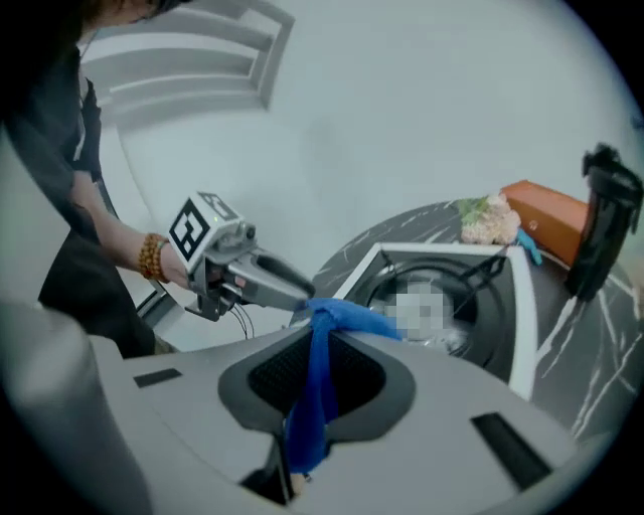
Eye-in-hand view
<question>quick q: point (459, 303) farther from cam than point (401, 259)? (yes/no)</question>
<answer>no</answer>
<question>How far is point (352, 251) from where the picture was taken (mm)?</question>
<answer>495 millimeters</answer>
<question>Give an estimate of the distance between point (415, 254) and point (459, 303). Use mm.</question>
<answer>107 millimeters</answer>
<question>Point (415, 254) and point (335, 275): which is further from the camera?</question>
<answer>point (335, 275)</answer>
<question>Point (422, 263) is how far from the camera (mm)?</question>
<answer>200 millimeters</answer>
<question>Compute the depth of point (271, 263) in camera coordinates. Use mm.</question>
<answer>214 millimeters</answer>
<question>how far apart point (352, 251) and point (335, 275)
Use mm.</question>
<answer>111 millimeters</answer>
<question>How far would I have to move to get from point (401, 259) to point (422, 263) in a straight line (mm)?</question>
<answer>38 millimeters</answer>
